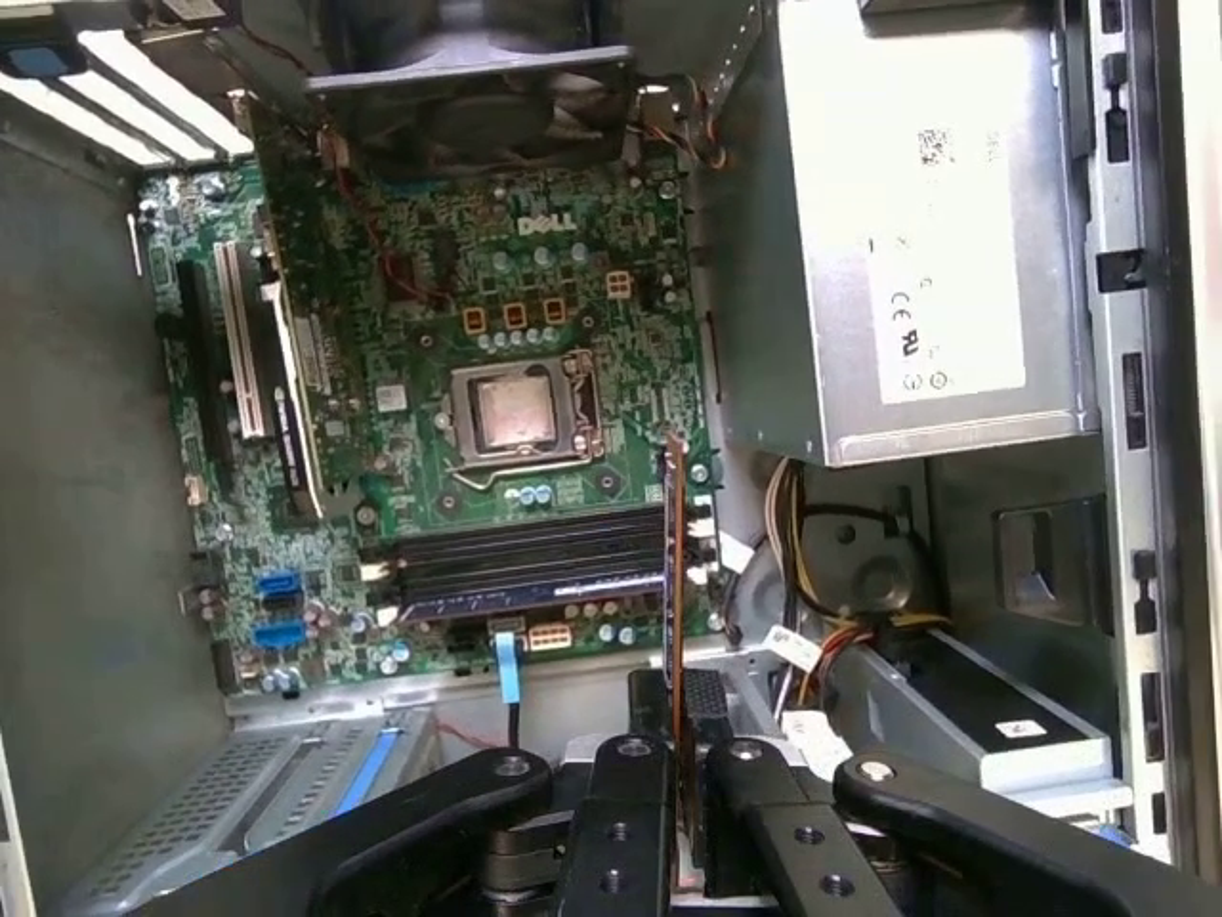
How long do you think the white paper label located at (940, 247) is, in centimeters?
Approximately 7.5 cm.
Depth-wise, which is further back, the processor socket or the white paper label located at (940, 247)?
The processor socket is deeper.
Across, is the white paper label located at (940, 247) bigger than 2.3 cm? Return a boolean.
True
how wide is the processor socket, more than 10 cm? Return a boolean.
False
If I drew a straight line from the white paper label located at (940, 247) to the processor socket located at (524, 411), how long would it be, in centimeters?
Approximately 19.3 cm.
